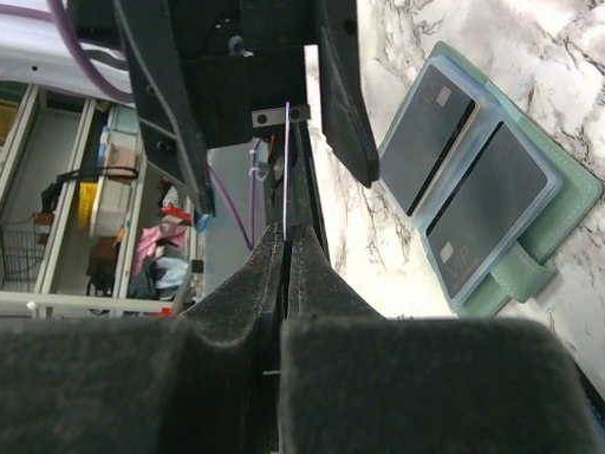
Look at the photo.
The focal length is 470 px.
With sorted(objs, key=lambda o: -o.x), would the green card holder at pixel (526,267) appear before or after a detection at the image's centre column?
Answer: before
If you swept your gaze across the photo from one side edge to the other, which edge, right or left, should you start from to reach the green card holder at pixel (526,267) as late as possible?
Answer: left
